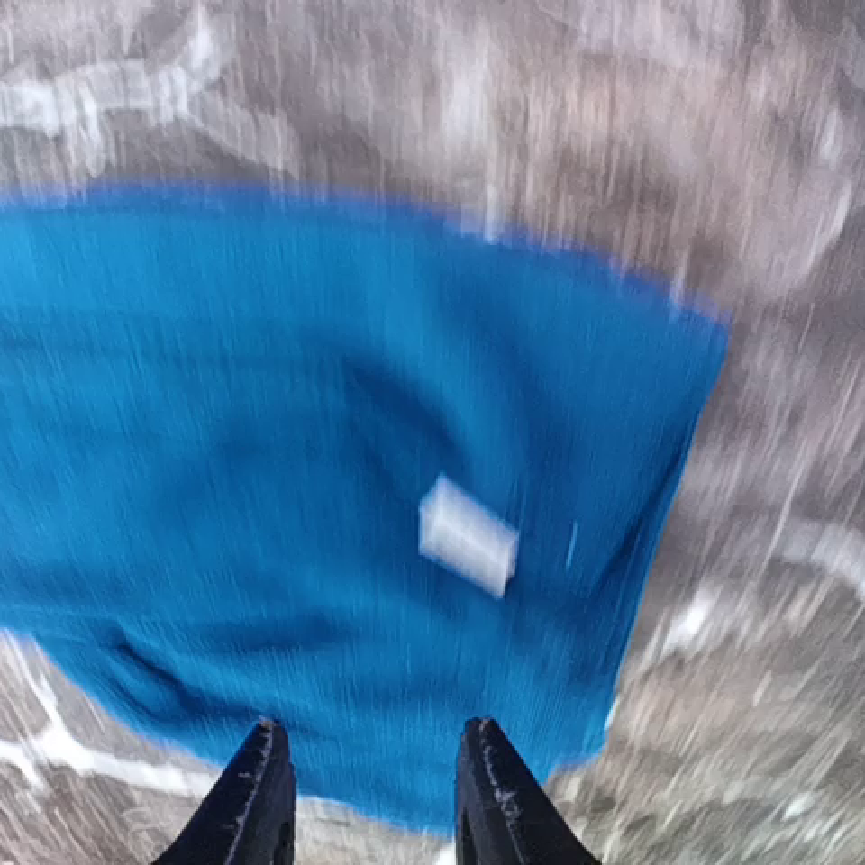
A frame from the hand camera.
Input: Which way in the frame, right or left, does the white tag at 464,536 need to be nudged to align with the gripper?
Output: left
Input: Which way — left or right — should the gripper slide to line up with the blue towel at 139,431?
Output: left
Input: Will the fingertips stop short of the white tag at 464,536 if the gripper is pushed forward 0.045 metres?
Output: yes
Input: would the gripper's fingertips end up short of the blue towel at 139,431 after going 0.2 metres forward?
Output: no
